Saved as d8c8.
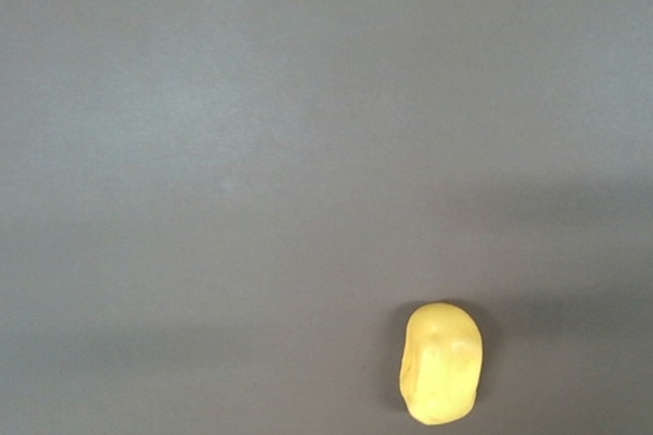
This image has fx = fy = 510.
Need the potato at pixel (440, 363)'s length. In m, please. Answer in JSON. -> {"value_m": 0.089}
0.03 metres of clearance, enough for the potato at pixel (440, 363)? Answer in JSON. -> {"value": false}
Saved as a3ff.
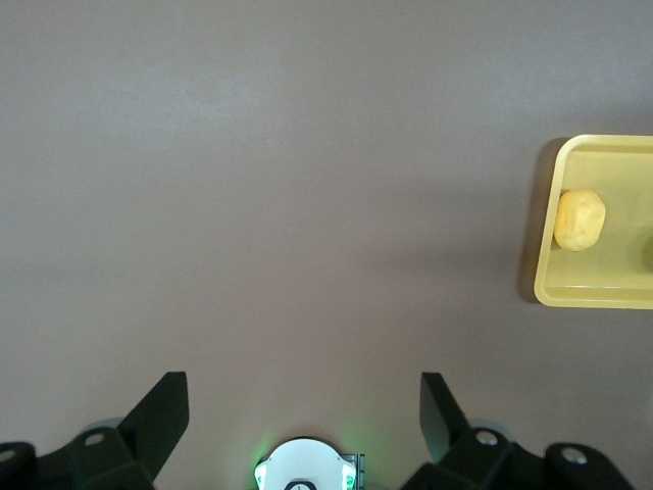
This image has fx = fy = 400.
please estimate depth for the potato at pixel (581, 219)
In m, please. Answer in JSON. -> {"value_m": 0.568}
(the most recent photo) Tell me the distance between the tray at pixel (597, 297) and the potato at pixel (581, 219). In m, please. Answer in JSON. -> {"value_m": 0.146}
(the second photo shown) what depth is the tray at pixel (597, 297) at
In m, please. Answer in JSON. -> {"value_m": 0.624}
